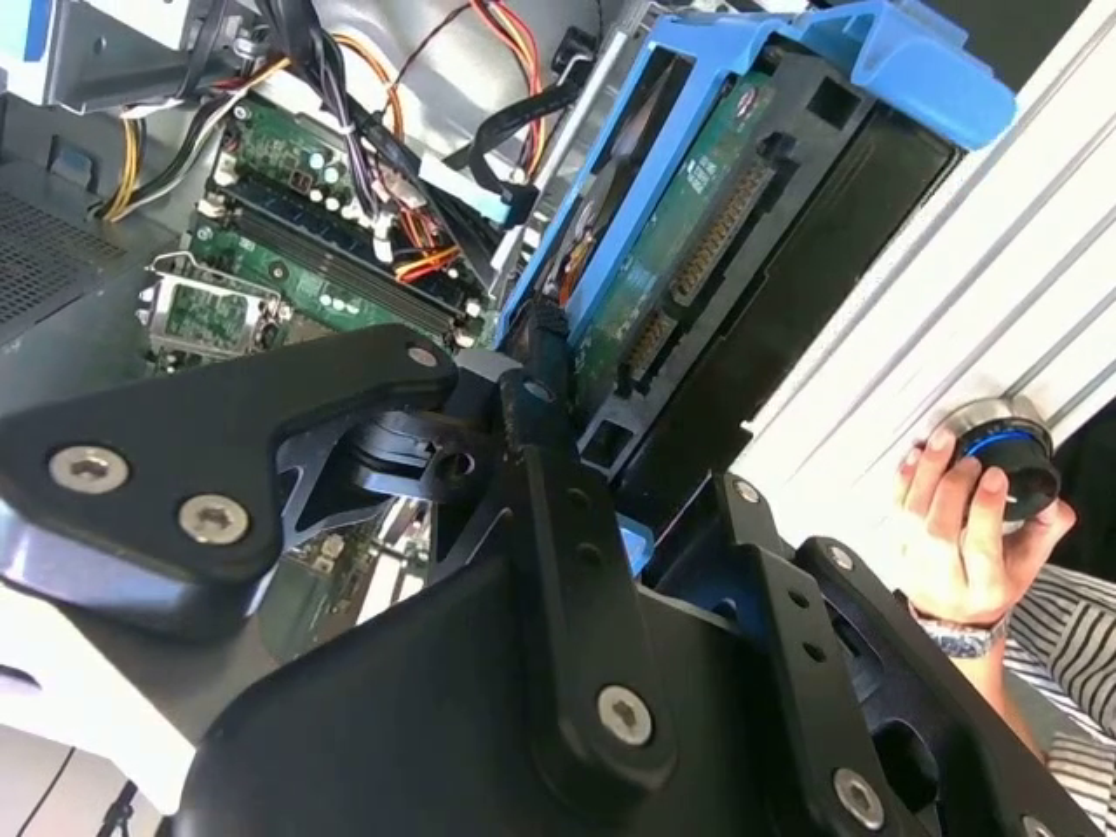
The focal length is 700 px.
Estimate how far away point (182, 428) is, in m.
0.07
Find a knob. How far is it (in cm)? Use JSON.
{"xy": [1001, 431], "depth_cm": 42.3}
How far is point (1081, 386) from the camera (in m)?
0.43
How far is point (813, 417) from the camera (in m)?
0.45
